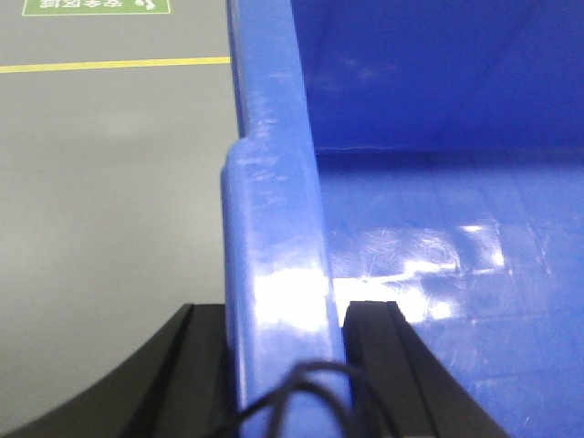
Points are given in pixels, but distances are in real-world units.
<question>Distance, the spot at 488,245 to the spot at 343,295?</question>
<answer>11.2 cm</answer>
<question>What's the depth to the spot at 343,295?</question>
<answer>27.9 cm</answer>
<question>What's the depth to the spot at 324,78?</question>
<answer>26.0 cm</answer>
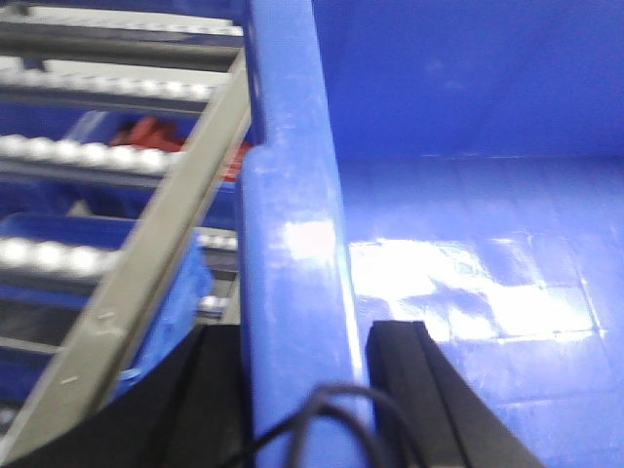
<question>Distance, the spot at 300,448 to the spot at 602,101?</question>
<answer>31.5 cm</answer>
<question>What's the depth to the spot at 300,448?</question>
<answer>7.8 cm</answer>
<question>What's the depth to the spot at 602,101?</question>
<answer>30.5 cm</answer>
